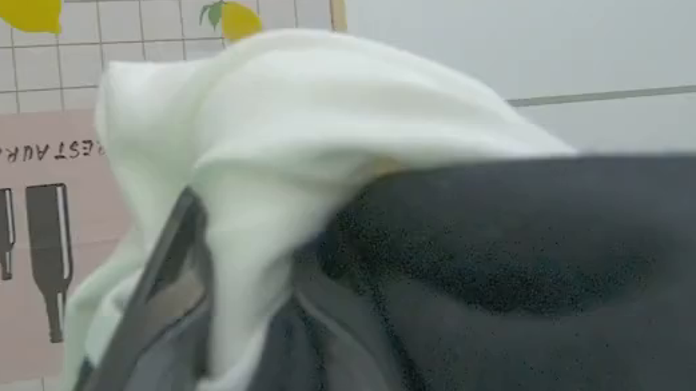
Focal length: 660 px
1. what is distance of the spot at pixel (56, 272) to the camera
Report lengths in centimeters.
66.1 cm
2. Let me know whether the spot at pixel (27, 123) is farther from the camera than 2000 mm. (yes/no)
no
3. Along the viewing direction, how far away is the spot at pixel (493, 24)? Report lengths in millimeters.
806 mm
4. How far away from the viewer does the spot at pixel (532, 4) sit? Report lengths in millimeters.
819 mm
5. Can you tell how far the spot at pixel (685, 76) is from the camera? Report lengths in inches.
35.6 in
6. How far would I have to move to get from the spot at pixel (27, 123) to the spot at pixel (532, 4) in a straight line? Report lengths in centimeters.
60.6 cm
